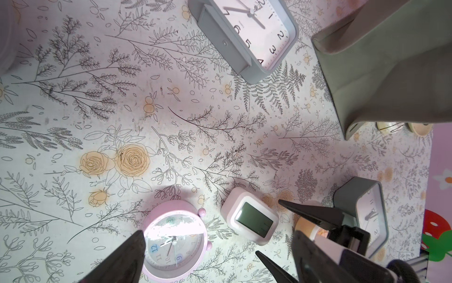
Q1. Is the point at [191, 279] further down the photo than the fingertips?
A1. Yes

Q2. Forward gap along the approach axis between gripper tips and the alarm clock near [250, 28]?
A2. 202 millimetres

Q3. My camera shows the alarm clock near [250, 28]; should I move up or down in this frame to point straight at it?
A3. Up

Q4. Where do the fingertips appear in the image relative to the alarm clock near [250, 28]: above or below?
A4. Below

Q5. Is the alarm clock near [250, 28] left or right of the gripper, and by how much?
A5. Right: 41 millimetres

